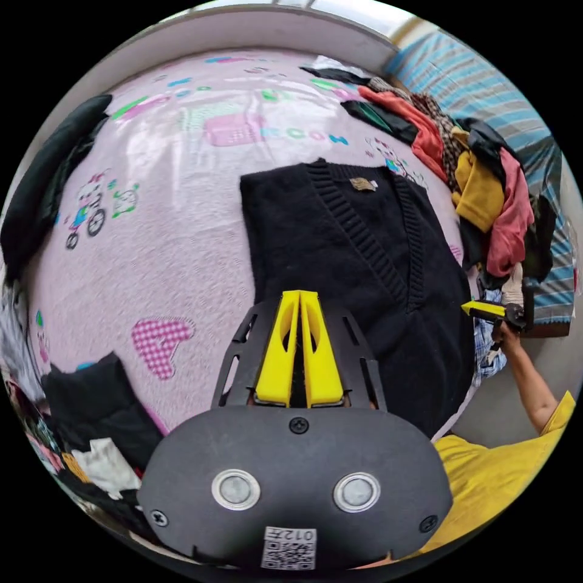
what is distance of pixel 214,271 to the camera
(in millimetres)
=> 183
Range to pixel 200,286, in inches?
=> 7.0
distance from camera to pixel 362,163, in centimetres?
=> 26.1
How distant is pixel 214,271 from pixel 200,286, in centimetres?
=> 2.3
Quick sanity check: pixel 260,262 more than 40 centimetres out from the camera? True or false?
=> false
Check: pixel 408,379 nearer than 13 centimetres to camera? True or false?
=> false
